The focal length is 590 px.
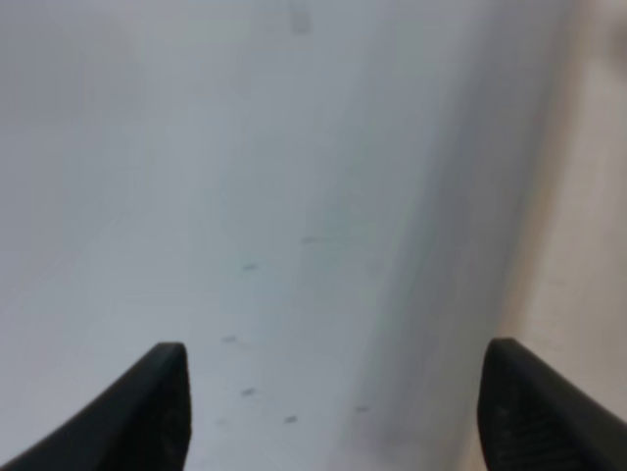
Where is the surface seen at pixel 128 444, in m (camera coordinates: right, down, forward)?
(-0.033, 0.036, 0.105)

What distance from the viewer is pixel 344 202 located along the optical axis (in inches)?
10.89

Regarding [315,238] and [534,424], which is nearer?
[534,424]

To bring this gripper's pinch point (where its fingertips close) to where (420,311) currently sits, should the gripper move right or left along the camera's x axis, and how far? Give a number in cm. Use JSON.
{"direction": "right", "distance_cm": 4.4}

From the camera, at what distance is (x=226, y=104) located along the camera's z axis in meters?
0.277

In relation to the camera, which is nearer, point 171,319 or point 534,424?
point 534,424

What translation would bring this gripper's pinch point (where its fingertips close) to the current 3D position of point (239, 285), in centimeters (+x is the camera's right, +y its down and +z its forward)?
(-4.1, -0.9, 15.4)

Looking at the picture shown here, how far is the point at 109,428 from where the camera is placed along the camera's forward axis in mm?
100

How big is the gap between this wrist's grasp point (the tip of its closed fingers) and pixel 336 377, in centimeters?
15.9

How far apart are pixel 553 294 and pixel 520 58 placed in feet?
0.348

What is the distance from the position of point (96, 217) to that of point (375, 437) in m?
0.166

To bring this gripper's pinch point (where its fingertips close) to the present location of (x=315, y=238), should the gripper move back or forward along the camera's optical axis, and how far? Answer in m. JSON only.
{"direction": "forward", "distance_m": 0.154}

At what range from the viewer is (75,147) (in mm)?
278

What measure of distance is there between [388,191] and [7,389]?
0.201 metres

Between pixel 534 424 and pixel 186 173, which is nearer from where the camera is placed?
pixel 534 424

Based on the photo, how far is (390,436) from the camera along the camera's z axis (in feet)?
0.911

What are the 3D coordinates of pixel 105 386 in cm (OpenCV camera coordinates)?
(-3.6, 2.5, 10.0)

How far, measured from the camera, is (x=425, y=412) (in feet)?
0.909

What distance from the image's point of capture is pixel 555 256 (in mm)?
264

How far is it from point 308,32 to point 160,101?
0.248 feet

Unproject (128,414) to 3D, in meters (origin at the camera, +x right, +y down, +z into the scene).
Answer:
(-0.033, 0.030, 0.104)

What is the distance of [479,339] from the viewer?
273 millimetres

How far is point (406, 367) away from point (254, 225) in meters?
0.097

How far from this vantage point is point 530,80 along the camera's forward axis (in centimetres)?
26.6

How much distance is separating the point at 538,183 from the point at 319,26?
0.399 feet
